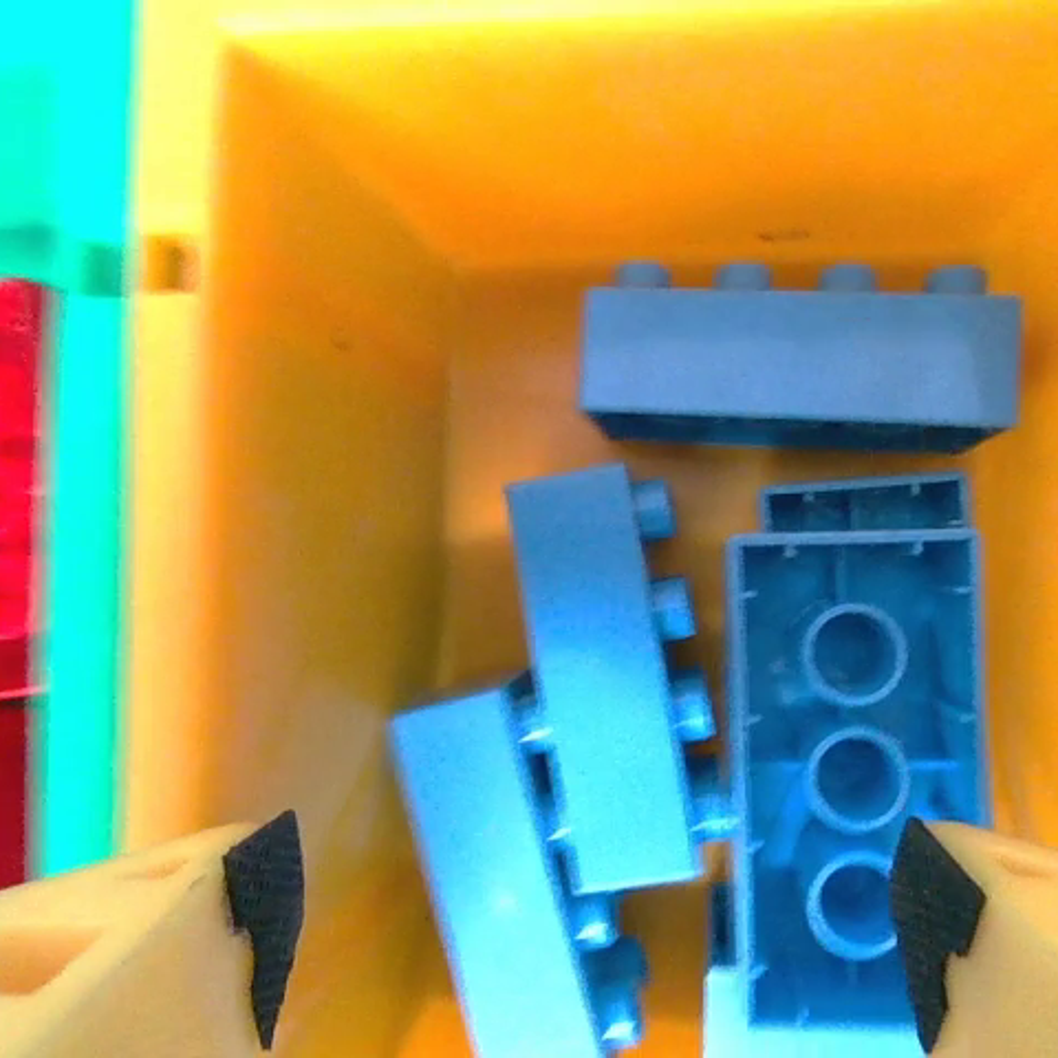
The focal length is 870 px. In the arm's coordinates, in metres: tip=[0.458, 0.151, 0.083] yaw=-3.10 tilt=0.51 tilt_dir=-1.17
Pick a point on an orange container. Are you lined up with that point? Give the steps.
Orange container: pixel (391, 192)
Spot straight below the gripper: (640, 781)
Error right in the image ≈ -0.036 m
Error up in the image ≈ 0.089 m
Image right, in the arm's axes = (cos(yaw), sin(yaw)) = (cos(-3.10), sin(-3.10)) = (-0.999, -0.042)
Image up, in the arm's axes = (-sin(yaw), cos(yaw)) = (0.042, -0.999)
Move = error right * image right + error up * image up = -0.036 * (-0.999, -0.042) + 0.089 * (0.042, -0.999) = (0.040, -0.087) m
New position = tip + move = (0.458, 0.151) + (0.040, -0.087) = (0.498, 0.064) m
Length of the move = sqrt(0.040^2 + (-0.087)^2) = 0.096 m
Lined up (within 0.02 m)? 0.096 >= 0.02, so no
